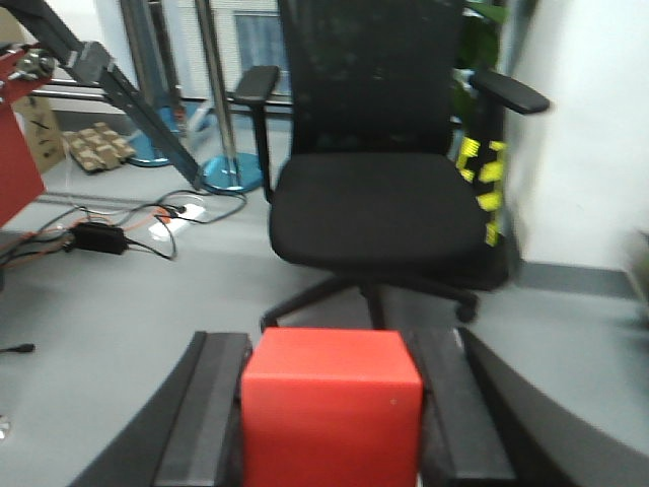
### checking depth order, the magnetic block near (x=332, y=411) or the spot at pixel (x=166, y=466) nearer the camera?
The spot at pixel (x=166, y=466)

### farther from camera: the chair near (x=377, y=203) or the spot at pixel (x=578, y=344)?
The spot at pixel (x=578, y=344)

### How far does the spot at pixel (x=333, y=125) lie from the point of view of this shot? Give it in inches. Roughly is fine.
56 in

